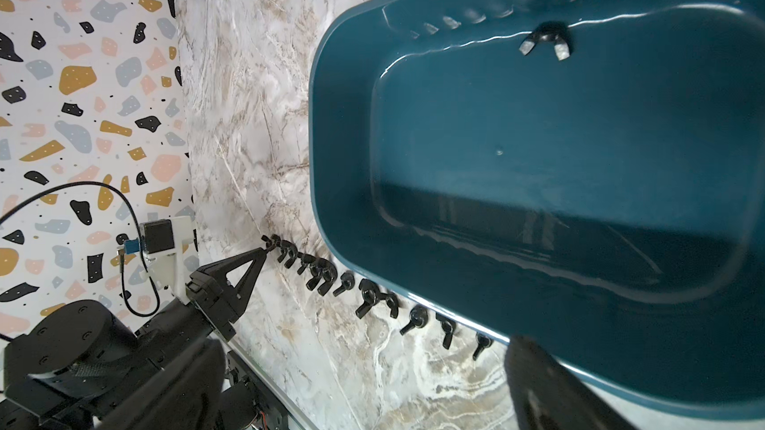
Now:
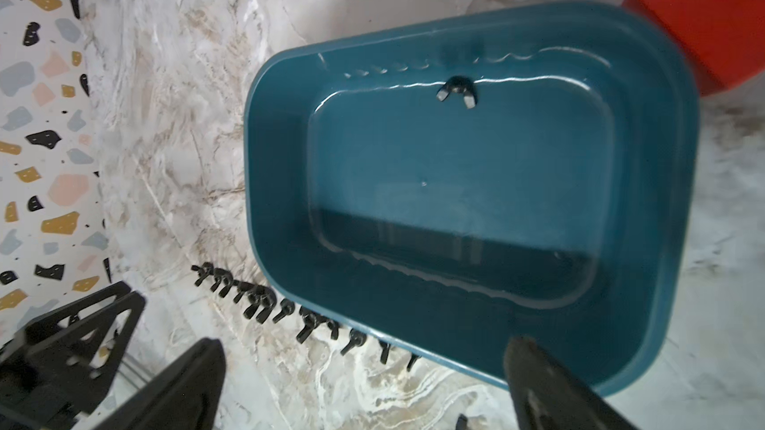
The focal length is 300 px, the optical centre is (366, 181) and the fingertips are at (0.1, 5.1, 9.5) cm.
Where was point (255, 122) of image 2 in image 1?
[319, 92]
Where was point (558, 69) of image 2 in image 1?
out of view
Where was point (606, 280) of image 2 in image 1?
[759, 272]
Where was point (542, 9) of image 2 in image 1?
out of view
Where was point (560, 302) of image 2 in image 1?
[683, 296]
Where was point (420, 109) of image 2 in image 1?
[499, 66]
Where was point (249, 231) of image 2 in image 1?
[312, 205]
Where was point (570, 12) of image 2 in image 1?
out of view
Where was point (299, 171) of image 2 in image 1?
[362, 143]
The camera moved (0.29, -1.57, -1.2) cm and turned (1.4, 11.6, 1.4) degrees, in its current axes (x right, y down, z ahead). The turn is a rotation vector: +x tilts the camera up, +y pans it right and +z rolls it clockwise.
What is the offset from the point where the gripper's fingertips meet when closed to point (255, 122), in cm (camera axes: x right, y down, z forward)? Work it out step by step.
In image 1: (319, 92)
Lens distortion: small
Without the rotation = (319, 92) rotated by (-1.4, -11.6, -1.4) degrees = (252, 97)
Disparity in y = 97 - 122 = -25 px
Pixels from centre = 97 - 181 = -84 px
Depth = (focal length · move down - pixels from centre · move ahead) / disparity = (300 · (-1.57) - (-84) · (-1.2)) / (-25) = (-471 - 100.8) / (-25) = -571.8 / (-25) = 22.9 cm
Right of the camera ≈ -8.4 cm
Down from the camera ≈ -4.2 cm
From the fingertips = (right, down, depth) - fingertips = (-8.4, -4.2, 22.9) - (0.1, 5.1, 9.5) = (-8.5, -9.3, 13.4) cm
Between the fingers? no
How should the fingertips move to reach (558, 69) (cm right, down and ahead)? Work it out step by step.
In image 1: out of view, so can't triangulate
Depth by eye ≈ 16.7 cm
Right of the camera ≈ 10.7 cm
Down from the camera ≈ -5.9 cm
From the fingertips = (right, down, depth) - fingertips = (10.7, -5.9, 16.7) - (0.1, 5.1, 9.5) = (10.6, -11.0, 7.2) cm
Between the fingers? no
